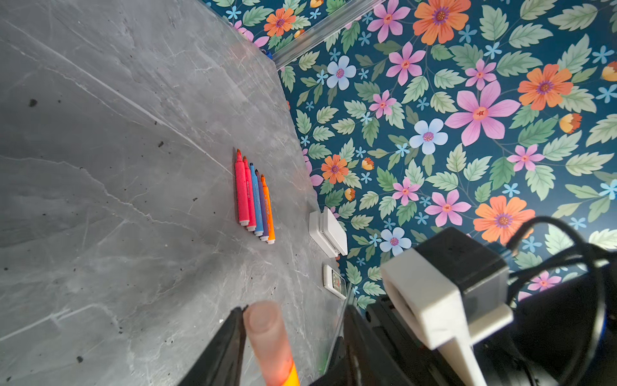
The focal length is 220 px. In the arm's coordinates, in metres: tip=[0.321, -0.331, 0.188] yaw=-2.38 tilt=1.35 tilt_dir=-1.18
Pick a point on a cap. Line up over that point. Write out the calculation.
Cap: at (267, 330)
Going straight down, the gripper lands at: (97, 348)
Offset right in the picture ≈ -0.011 m, after correcting for the viewing angle (in raw pixels, the point is right of the landing spot)
Offset up in the picture ≈ -0.005 m, after correcting for the viewing angle (in raw pixels, the point is above the landing spot)
Picture right, in the arm's axes = (cos(yaw), sin(yaw)) = (cos(-2.38), sin(-2.38)) = (-0.724, -0.690)
Picture up, in the arm's axes = (-sin(yaw), cos(yaw)) = (0.690, -0.724)
Move = offset right * picture right + offset up * picture up = -0.011 * (-0.724, -0.690) + (-0.005) * (0.690, -0.724) = (0.005, 0.011) m
Goal = tip + move = (0.321, -0.331) + (0.005, 0.011) = (0.326, -0.320) m
Distance to move = sqrt(0.005^2 + 0.011^2) = 0.012 m
Lined up already (within 0.02 m)? 0.012 < 0.02, so yes
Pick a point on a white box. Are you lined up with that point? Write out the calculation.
White box: at (328, 230)
Going straight down, the gripper lands at: (97, 348)
Offset right in the picture ≈ 0.351 m
Offset up in the picture ≈ 0.254 m
Picture right, in the arm's axes = (cos(yaw), sin(yaw)) = (cos(-2.38), sin(-2.38)) = (-0.724, -0.690)
Picture up, in the arm's axes = (-sin(yaw), cos(yaw)) = (0.690, -0.724)
Move = offset right * picture right + offset up * picture up = 0.351 * (-0.724, -0.690) + 0.254 * (0.690, -0.724) = (-0.079, -0.426) m
Goal = tip + move = (0.321, -0.331) + (-0.079, -0.426) = (0.242, -0.757) m
Distance to move = sqrt((-0.079)^2 + (-0.426)^2) = 0.433 m
Lined up (within 0.02 m)? 0.433 >= 0.02, so no
